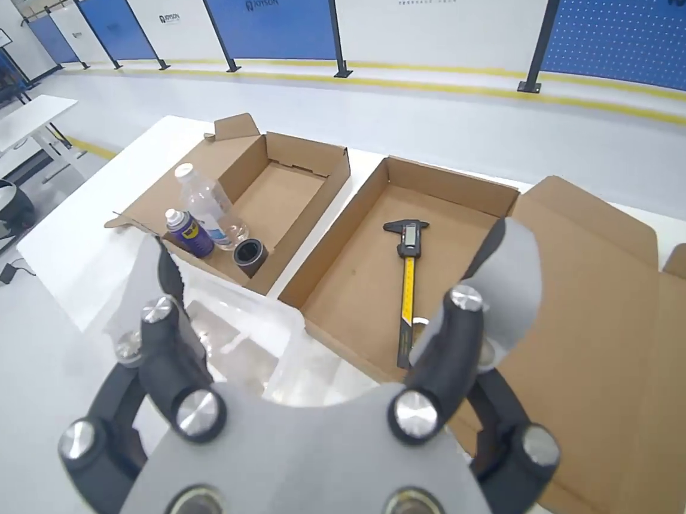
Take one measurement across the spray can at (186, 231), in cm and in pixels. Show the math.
Real size ≈ 11.4 cm
Endpoints: (166, 210), (208, 255)
Apparent size = √((208 - 166)² + (255 - 210)²) = 62 px
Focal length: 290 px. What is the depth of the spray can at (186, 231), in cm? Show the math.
Depth = focal length × real size / apparent size = 290 × 11.4 / 62 = 53.3 cm
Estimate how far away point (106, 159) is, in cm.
269.9
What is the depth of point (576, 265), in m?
0.345
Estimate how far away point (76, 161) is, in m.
2.713
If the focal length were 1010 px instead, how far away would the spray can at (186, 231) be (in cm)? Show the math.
Depth = focal length × real size / apparent size = 1010 × 11.4 / 62 = 185.7 cm
